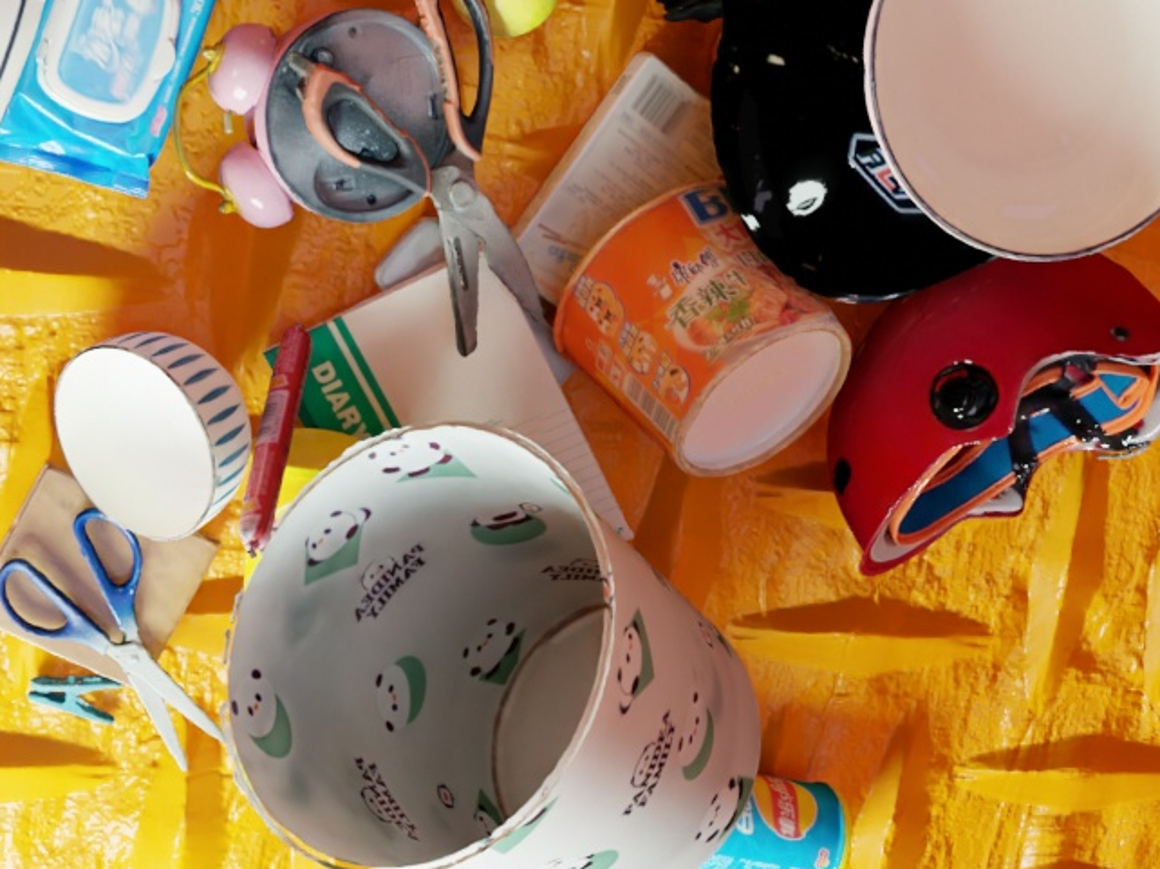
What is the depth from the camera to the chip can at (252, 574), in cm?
97.4
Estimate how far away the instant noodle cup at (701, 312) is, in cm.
95.8
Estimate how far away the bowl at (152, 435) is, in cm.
92.6
